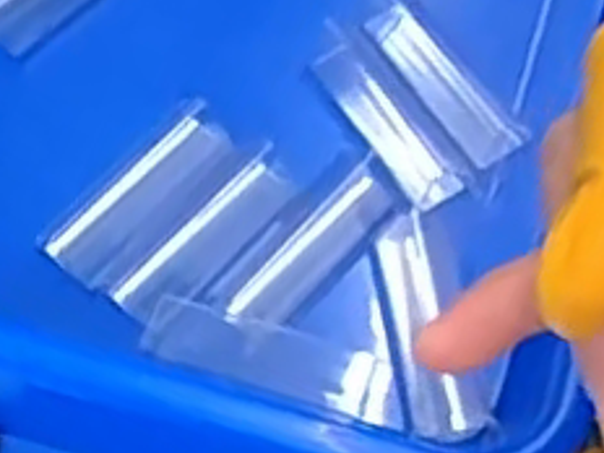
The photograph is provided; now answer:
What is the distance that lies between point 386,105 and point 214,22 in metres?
0.055

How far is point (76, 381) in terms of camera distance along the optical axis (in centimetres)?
33.6

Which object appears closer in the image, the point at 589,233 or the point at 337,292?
the point at 589,233

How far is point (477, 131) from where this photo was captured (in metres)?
0.389

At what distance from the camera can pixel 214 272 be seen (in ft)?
1.213

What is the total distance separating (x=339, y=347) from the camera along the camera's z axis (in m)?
0.364

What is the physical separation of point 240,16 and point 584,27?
9.6 centimetres

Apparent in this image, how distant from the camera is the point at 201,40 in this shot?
1.322 feet

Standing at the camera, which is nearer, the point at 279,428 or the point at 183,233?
the point at 279,428

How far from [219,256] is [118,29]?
76 millimetres

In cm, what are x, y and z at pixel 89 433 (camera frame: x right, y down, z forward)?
(-5.1, 5.0, 34.8)

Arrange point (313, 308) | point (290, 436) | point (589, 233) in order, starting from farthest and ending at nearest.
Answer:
point (313, 308), point (290, 436), point (589, 233)

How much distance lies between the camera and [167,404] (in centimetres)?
33.2

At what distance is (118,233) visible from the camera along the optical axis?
0.377 meters

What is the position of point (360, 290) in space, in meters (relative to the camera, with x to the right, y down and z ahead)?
(0.015, 0.016, 0.371)

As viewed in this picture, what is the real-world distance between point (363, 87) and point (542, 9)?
0.062 metres

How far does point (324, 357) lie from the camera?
1.187 ft

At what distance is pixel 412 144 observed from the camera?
385 mm

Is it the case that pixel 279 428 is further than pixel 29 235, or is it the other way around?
pixel 29 235

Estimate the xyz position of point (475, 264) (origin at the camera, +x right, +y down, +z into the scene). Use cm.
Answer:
(4.5, 1.0, 37.8)

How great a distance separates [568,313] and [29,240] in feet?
0.667

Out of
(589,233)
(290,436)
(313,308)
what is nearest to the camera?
(589,233)
